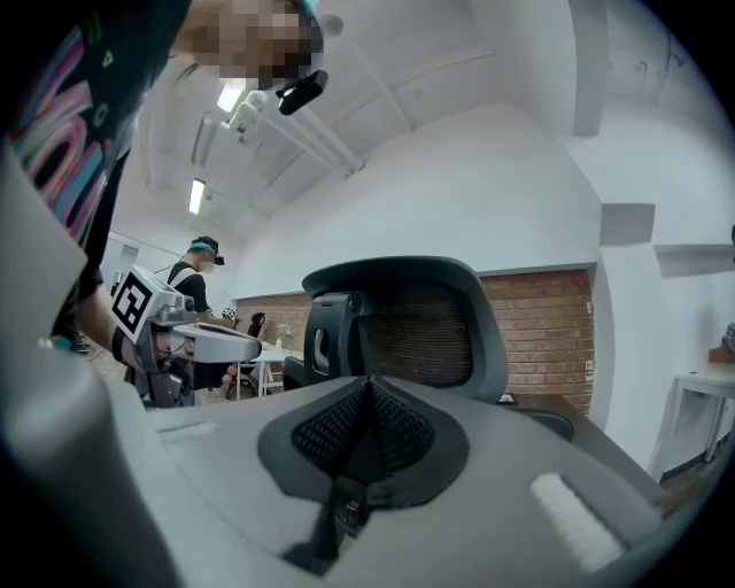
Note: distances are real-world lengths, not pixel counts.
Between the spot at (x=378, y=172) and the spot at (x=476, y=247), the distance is 1.22 m.
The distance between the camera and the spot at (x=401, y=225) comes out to 1.25 m.
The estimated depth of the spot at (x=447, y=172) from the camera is 1.11 m.
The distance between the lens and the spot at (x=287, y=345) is 1.87 m.
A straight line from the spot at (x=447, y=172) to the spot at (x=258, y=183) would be 2.65 m long.
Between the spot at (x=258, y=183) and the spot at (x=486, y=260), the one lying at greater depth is the spot at (x=258, y=183).
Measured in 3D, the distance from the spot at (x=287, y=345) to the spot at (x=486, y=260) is 2.07 m.
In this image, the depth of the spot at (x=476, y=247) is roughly 0.92 m.
